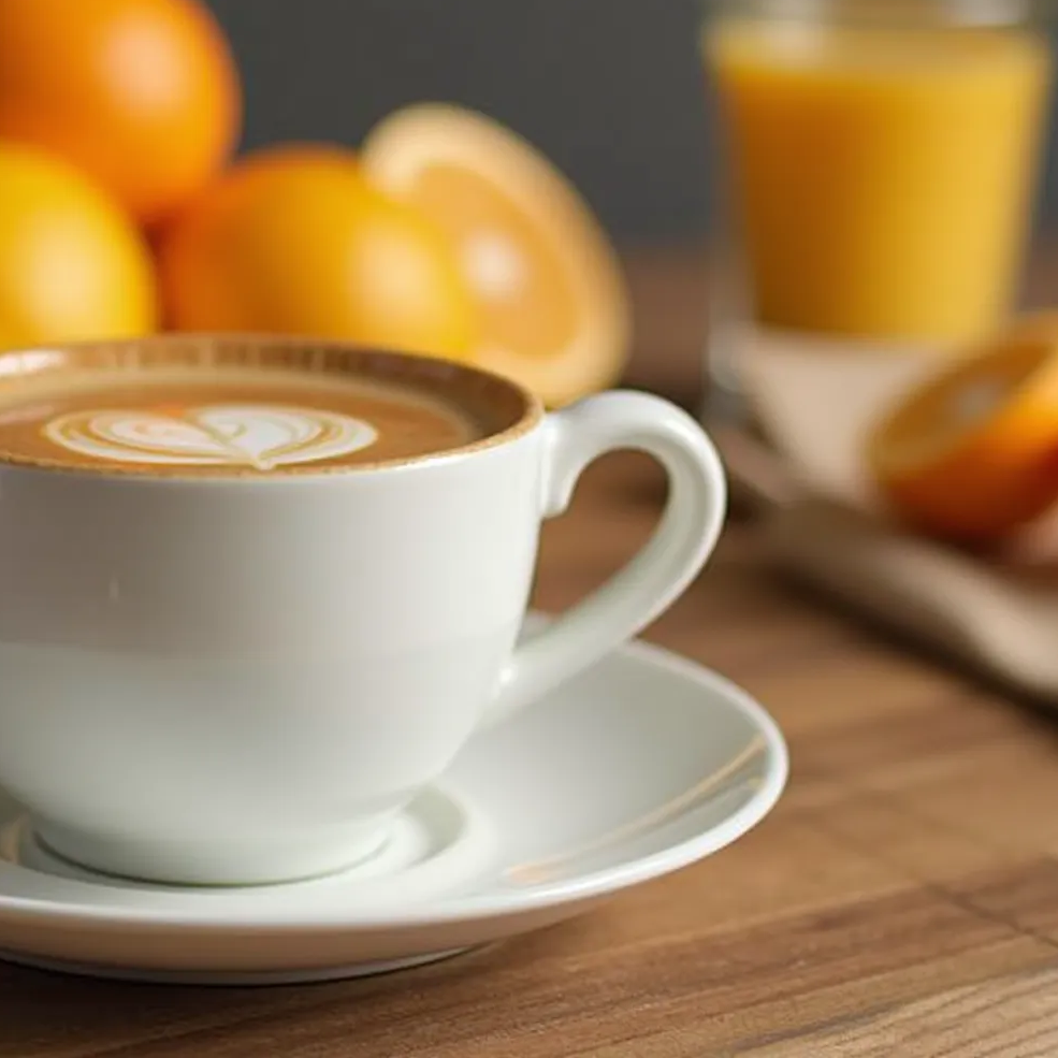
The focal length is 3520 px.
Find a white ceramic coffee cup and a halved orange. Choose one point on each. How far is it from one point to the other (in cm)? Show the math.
White ceramic coffee cup: at (258, 616), depth: about 43.8 cm
Halved orange: at (510, 246), depth: about 77.7 cm
Gap across the image: about 8.1 cm
Depth gap = 77.7 - 43.8 = 33.9 cm
Total distance = sqrt(gap across the image^2 + depth gap^2) = sqrt(8.1^2 + 33.9^2) = 34.9 cm
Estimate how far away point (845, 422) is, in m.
0.716
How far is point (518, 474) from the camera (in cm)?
45.7
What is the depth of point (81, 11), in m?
0.684
